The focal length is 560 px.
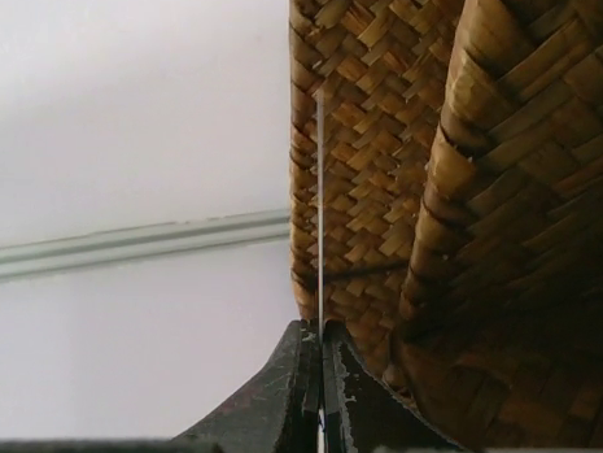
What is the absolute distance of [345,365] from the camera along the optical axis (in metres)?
0.106

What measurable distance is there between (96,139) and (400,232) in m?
0.353

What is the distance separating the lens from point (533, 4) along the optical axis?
7.9 cm

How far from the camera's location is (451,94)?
3.44 inches

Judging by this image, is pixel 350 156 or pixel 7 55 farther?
pixel 7 55

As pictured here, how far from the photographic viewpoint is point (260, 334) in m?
0.657

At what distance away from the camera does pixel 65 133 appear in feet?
1.656

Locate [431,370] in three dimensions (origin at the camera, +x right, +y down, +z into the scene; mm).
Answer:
(30, 33, 125)

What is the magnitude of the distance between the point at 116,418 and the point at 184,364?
9.0 cm

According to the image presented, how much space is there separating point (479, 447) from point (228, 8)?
37.9 centimetres

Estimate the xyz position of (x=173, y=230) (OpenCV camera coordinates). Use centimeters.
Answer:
(-15.3, 0.5, 68.6)

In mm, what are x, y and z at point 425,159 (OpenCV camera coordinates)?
(54, -29, 241)

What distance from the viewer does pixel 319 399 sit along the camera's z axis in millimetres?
96

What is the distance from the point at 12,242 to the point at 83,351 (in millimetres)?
147

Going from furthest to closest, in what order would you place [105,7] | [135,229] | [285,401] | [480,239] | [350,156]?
1. [135,229]
2. [105,7]
3. [350,156]
4. [480,239]
5. [285,401]

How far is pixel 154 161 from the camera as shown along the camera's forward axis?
568mm

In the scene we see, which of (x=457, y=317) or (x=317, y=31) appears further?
(x=317, y=31)

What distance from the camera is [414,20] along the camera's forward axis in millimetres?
196

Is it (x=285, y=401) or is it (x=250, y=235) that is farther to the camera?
(x=250, y=235)

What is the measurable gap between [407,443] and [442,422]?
5.0 centimetres

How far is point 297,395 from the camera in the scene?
92mm

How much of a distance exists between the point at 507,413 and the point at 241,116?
0.447 m

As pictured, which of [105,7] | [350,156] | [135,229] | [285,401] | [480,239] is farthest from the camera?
[135,229]
